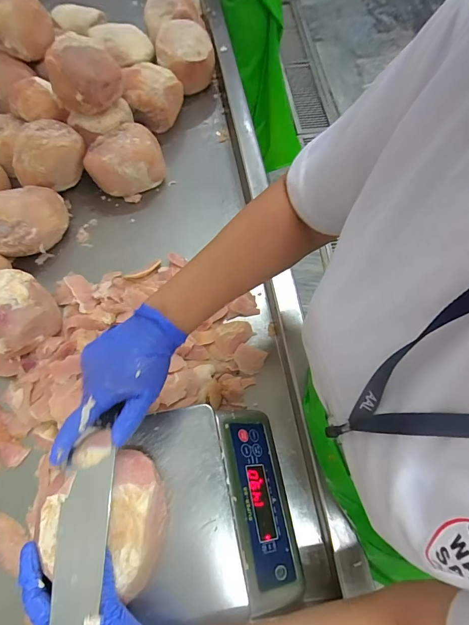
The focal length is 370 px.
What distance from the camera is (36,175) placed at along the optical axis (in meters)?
0.673

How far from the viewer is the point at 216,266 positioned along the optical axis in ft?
1.306

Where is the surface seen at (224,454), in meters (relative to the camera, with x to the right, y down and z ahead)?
(-0.014, 0.167, 0.417)

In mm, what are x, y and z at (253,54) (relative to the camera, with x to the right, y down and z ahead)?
(47, -777, 1217)

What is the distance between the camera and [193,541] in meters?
0.371

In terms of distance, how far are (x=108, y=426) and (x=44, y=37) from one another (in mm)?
851

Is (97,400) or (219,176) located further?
(219,176)

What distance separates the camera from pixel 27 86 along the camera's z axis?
28.16 inches

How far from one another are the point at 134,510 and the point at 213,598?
12.7cm

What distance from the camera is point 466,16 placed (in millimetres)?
223

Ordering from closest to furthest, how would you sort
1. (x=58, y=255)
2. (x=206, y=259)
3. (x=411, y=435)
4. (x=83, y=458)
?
(x=411, y=435), (x=83, y=458), (x=206, y=259), (x=58, y=255)

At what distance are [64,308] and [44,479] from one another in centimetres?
27.3

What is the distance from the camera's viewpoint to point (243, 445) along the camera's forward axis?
459 millimetres

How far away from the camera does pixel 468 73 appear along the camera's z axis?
8.71 inches

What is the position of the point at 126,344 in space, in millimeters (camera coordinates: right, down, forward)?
(-112, 35, 367)

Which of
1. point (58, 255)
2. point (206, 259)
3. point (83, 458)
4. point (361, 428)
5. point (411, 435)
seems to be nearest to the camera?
point (411, 435)

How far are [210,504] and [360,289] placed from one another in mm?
276

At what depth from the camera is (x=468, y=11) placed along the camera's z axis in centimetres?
22.2

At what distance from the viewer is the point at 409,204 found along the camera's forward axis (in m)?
0.255

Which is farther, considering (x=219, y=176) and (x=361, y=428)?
(x=219, y=176)

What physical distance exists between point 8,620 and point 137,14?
4.489 ft

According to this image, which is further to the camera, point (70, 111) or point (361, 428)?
point (70, 111)

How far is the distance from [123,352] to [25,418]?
0.943 feet
